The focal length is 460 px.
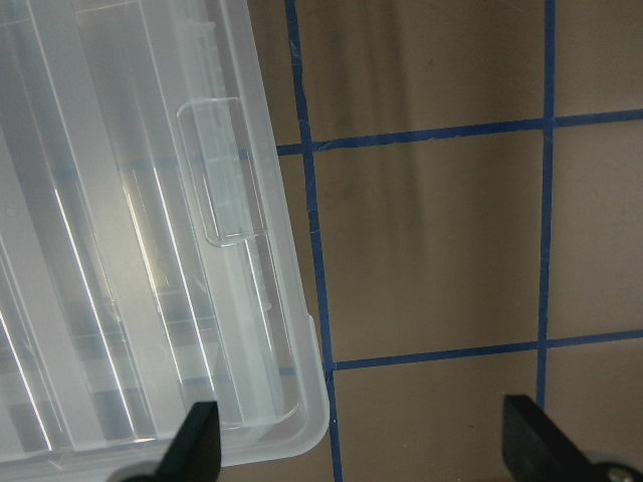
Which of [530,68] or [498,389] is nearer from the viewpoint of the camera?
[530,68]

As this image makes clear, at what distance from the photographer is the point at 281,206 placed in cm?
29.7

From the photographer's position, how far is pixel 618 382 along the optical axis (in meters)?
0.53

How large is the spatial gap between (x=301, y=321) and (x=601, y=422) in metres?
0.44

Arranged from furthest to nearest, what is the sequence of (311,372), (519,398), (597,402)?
(597,402) > (311,372) > (519,398)

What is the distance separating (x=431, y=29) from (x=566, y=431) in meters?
0.47

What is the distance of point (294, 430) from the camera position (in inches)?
13.12

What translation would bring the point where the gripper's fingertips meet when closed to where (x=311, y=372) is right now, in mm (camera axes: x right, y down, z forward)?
(-22, 34, 166)

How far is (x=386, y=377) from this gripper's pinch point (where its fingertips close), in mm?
377

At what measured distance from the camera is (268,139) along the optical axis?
29.3cm

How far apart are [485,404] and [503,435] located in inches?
16.77

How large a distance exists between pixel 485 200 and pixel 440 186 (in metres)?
0.05

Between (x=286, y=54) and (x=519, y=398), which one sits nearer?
(x=519, y=398)

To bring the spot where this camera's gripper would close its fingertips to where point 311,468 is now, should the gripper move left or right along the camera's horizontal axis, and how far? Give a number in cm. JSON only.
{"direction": "left", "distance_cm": 2.9}

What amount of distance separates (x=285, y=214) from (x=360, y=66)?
20.8 cm

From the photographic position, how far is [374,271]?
48.7 cm

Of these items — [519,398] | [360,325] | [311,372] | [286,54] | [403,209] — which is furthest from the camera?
[360,325]

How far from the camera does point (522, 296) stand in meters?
0.50

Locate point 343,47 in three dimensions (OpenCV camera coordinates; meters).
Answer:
(0.014, -0.177, 0.431)

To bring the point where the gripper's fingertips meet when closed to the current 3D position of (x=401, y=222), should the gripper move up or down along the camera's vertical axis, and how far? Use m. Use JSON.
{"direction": "up", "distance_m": 0.076}

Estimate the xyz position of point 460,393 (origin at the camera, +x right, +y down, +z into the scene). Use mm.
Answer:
(151, 177, 528)

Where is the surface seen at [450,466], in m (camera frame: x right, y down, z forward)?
(0.147, 0.273, 0.554)

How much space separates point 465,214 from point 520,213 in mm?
57

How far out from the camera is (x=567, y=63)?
1.444 feet

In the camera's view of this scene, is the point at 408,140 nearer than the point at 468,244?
Yes

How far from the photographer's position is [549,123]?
45.4 centimetres

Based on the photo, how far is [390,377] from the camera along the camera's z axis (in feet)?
1.71
